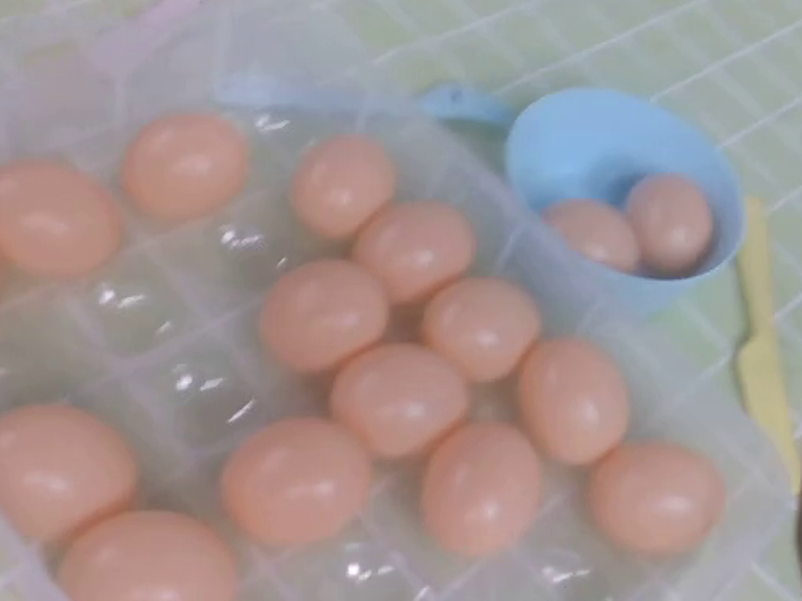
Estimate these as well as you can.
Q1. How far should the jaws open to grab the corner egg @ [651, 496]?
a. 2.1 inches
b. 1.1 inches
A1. a

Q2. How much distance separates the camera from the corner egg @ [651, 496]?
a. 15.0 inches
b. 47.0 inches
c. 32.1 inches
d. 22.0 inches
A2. a

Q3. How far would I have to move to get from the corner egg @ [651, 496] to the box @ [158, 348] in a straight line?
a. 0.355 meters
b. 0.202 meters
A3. b

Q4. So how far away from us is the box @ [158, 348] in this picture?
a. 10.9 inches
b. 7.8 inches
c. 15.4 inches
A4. c

